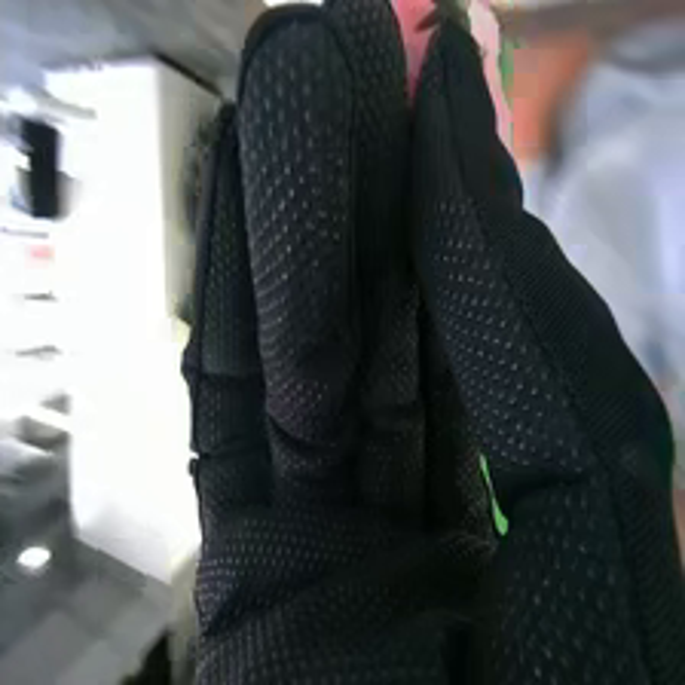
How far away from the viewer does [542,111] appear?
525 mm

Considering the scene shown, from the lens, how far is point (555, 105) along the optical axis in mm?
523

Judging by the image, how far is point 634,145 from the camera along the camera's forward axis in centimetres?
48.2

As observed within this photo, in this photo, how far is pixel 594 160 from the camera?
1.665 ft

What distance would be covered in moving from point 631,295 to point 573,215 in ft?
0.407

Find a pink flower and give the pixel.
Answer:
[414, 29]

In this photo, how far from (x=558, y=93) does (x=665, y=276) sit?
0.749 feet

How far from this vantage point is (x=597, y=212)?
0.518 meters

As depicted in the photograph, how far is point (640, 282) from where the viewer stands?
0.534 metres

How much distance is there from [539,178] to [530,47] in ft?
0.367

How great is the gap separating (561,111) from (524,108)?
0.180 ft

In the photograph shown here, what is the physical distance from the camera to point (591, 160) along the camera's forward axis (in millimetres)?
509

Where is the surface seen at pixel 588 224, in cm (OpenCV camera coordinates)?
(37.2, -9.9, 52.5)

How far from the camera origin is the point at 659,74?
460mm

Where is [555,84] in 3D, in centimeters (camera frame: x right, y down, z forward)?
(31.6, -21.8, 51.8)
